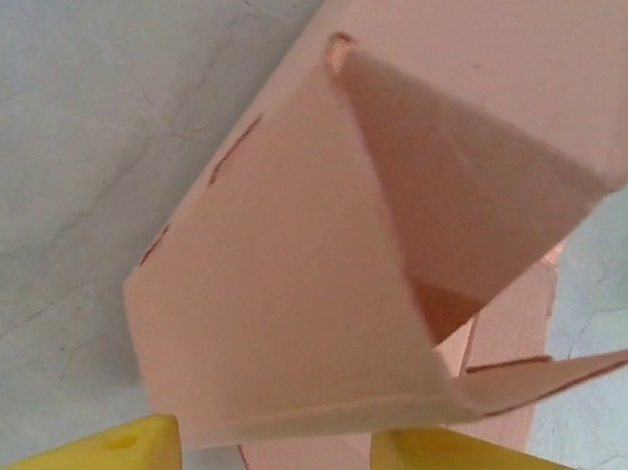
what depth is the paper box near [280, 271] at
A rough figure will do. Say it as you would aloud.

seven centimetres

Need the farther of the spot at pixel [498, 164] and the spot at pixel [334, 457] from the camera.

the spot at pixel [334, 457]

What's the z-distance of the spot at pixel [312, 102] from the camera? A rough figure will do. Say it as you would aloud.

six centimetres

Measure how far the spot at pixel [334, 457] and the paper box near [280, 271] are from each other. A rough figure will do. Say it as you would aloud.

thirteen centimetres

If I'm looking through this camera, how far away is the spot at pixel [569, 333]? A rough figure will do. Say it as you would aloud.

thirty centimetres

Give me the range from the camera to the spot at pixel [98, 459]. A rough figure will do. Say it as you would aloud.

seven centimetres

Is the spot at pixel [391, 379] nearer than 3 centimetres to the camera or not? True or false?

false

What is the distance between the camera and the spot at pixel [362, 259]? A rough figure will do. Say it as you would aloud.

six centimetres

